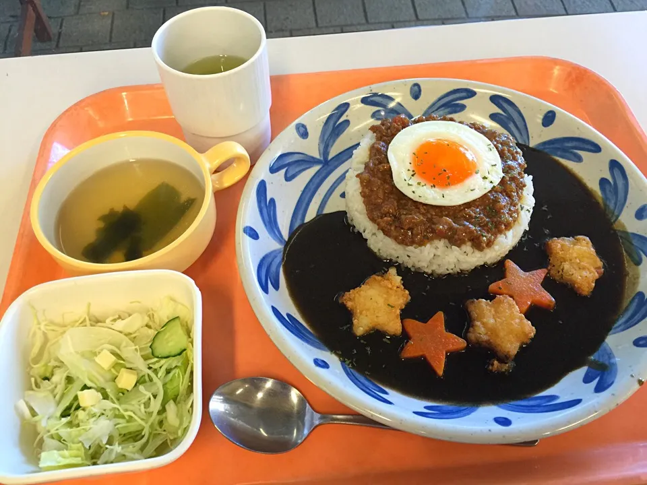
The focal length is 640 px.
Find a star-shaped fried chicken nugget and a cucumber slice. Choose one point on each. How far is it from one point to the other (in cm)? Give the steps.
Star-shaped fried chicken nugget: at (498, 327), depth ≈ 38.2 cm
Cucumber slice: at (170, 340), depth ≈ 35.5 cm
Difference across the image ≈ 18.9 cm
Depth difference = 38.2 − 35.5 = 2.7 cm
Distance = √(difference across the image² + depth difference²) = √(18.9² + 2.7²) = 19.1 cm
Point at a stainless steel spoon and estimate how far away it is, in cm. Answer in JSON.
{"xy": [273, 415], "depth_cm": 35.6}
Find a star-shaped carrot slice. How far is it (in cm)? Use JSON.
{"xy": [430, 341], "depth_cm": 38.3}
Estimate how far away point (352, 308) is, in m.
0.394
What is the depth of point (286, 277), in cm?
41.1
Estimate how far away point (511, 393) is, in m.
0.364
